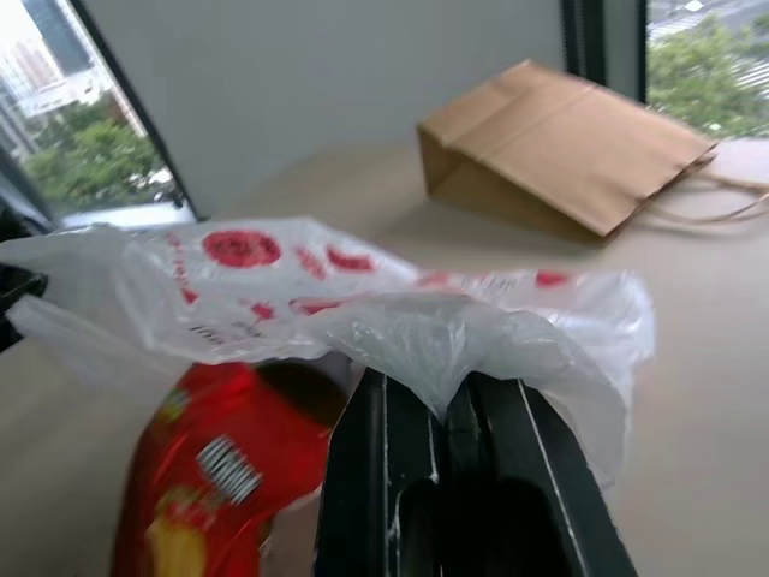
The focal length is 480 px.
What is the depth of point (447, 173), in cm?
49.0
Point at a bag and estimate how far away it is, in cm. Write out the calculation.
Pixel: (541, 149)
Edge pixels: (433, 113), (660, 189)
Size in the image = sqrt((660 - 433)**2 + (189 - 113)**2) = 239 px
Physical size ~ 22.6 cm
Depth = focal length * physical size / size in the image = 480 * 22.6 / 239 = 45.4 cm
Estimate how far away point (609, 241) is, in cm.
37.4
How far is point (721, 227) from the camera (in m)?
0.347
